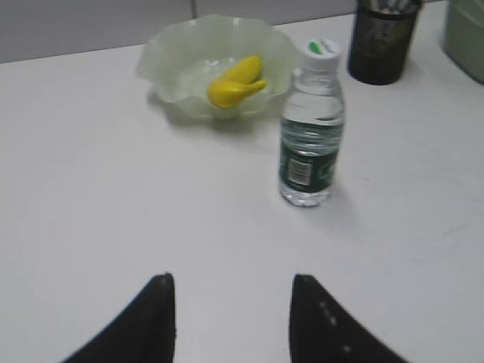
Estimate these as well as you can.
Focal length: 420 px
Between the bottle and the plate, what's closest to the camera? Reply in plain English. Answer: I'd say the bottle.
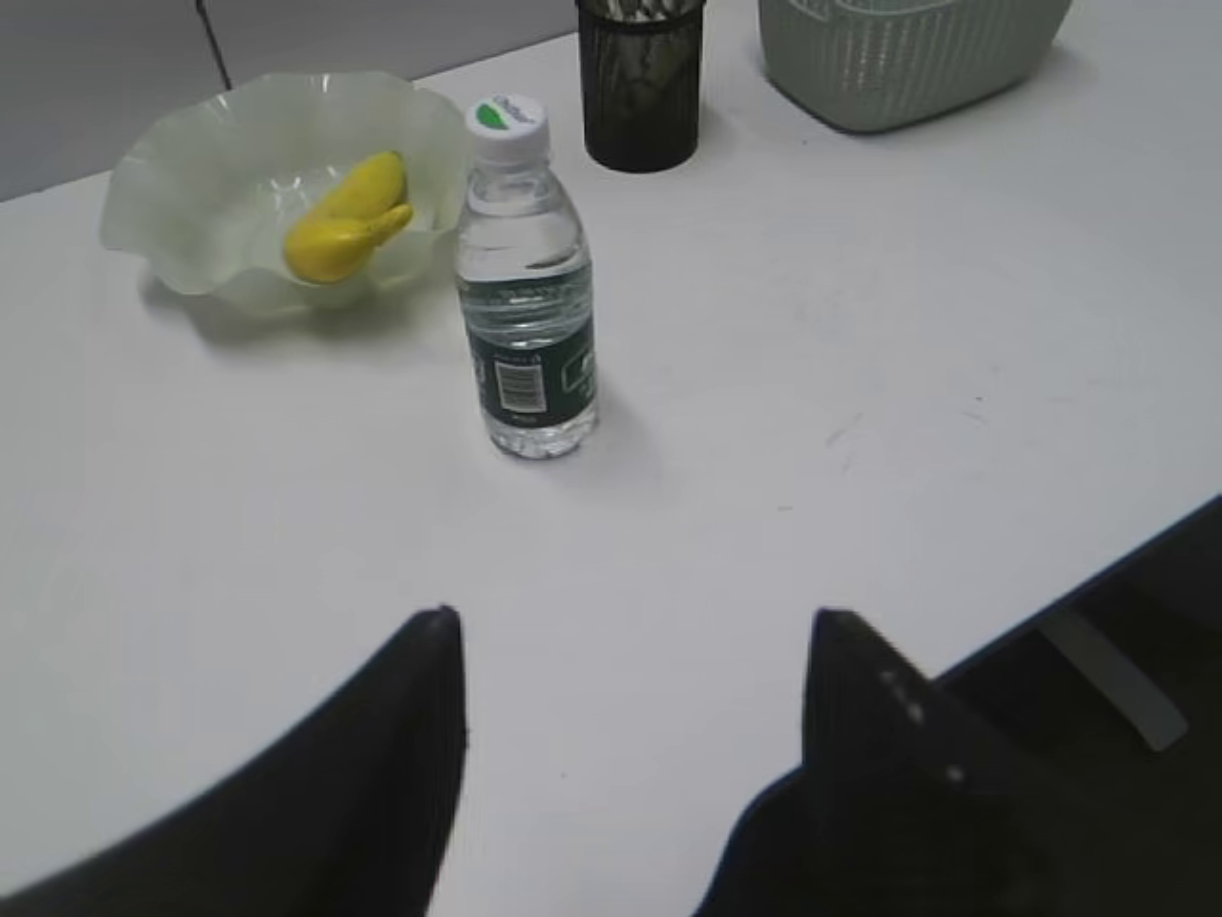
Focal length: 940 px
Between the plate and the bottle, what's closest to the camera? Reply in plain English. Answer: I'd say the bottle.
